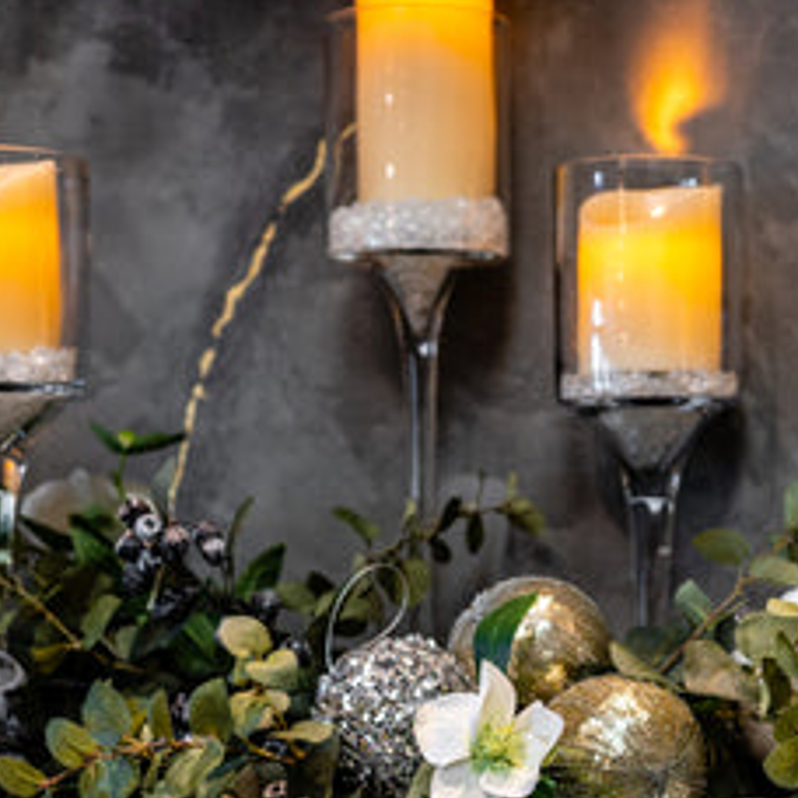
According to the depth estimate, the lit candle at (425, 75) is 1.44 m from the camera.
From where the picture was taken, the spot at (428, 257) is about 1.46 m away.
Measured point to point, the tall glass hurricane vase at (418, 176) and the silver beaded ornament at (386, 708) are 0.33 m apart.
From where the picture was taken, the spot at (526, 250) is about 1.55 m away.
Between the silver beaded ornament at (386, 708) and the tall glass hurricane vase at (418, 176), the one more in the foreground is the silver beaded ornament.
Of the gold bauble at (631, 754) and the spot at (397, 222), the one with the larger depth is the spot at (397, 222).
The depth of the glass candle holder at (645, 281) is 1.41 m.
